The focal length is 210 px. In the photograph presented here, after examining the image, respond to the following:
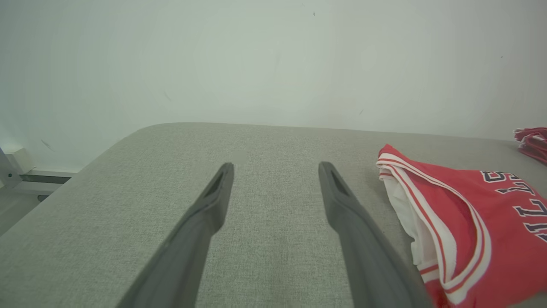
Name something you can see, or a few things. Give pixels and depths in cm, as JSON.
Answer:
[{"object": "garment", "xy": [470, 227], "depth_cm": 19.9}]

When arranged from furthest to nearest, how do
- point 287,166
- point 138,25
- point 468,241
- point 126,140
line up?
point 138,25, point 126,140, point 287,166, point 468,241

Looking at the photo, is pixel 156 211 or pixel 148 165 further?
pixel 148 165

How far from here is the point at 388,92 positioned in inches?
24.36

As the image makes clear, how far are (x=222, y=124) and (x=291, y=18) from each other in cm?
32.3

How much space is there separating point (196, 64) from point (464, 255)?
2.102 feet

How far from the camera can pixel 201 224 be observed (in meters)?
0.071

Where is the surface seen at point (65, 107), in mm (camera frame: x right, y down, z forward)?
(-654, -129, 628)

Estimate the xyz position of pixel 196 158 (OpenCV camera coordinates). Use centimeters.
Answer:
(-12.6, 1.7, 34.0)

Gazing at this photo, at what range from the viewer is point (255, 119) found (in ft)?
2.148

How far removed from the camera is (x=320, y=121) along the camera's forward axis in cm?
66.0

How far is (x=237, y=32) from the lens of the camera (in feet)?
1.765

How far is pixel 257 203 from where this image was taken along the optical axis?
0.841 feet

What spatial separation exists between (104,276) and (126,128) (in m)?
0.608

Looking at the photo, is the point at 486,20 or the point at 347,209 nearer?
the point at 347,209

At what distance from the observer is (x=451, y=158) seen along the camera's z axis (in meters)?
0.376

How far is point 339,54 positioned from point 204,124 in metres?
0.404

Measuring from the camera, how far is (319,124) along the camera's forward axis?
0.664 meters
